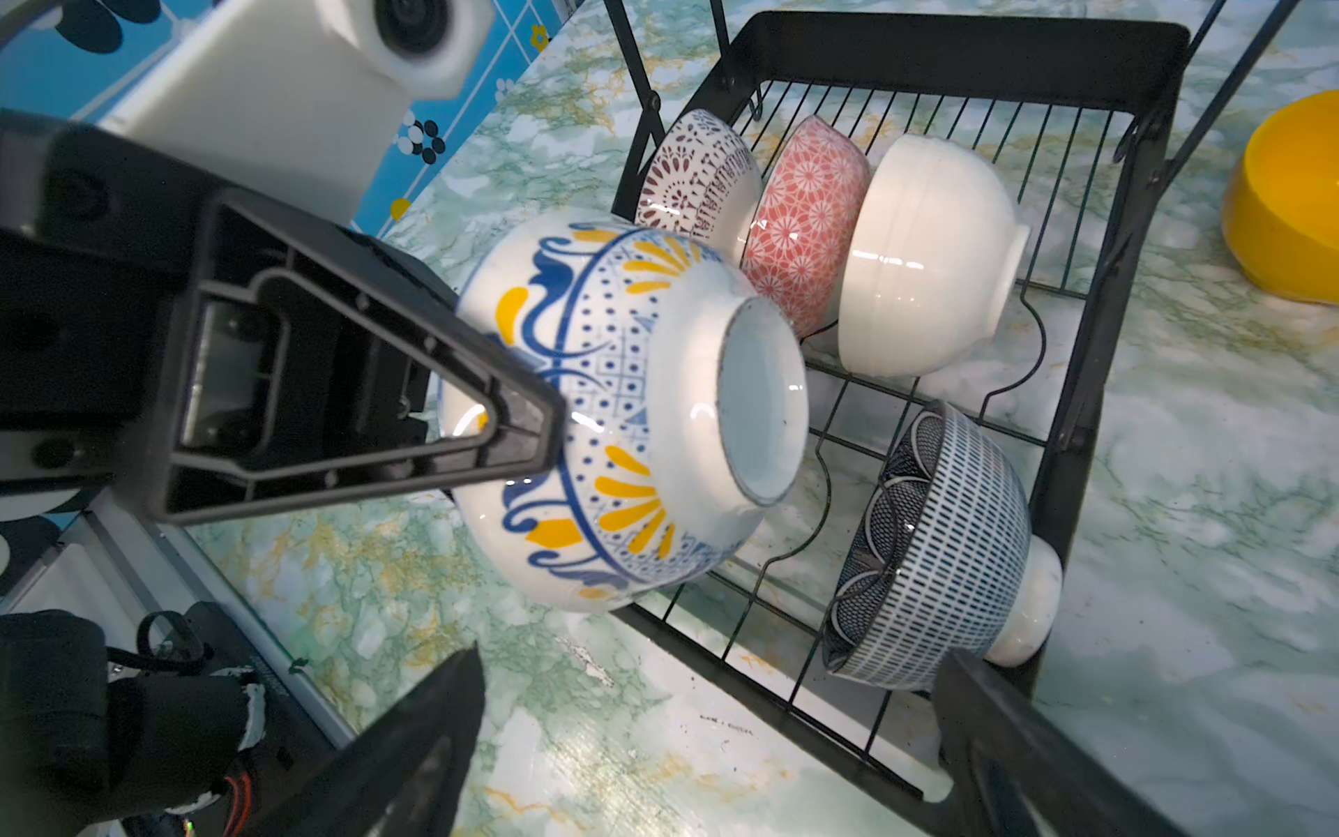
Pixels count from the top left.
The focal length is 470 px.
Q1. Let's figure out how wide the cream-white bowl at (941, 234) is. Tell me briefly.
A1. Maybe 7.4 cm.

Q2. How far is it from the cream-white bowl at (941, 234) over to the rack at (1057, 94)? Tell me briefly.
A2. About 22.4 cm, straight-line.

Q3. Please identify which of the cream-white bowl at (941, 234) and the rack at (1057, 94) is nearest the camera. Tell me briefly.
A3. Should be the cream-white bowl.

